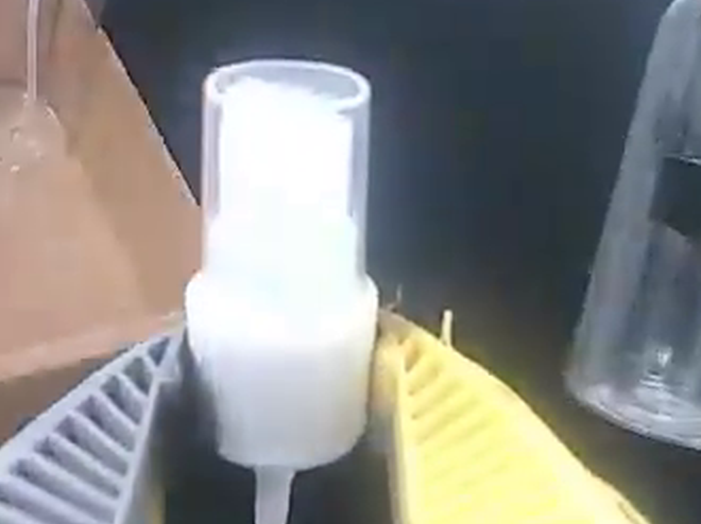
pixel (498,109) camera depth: 18.9 inches
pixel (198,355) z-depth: 4.8 inches
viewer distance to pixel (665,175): 8.4 inches
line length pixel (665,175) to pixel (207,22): 10.9 inches
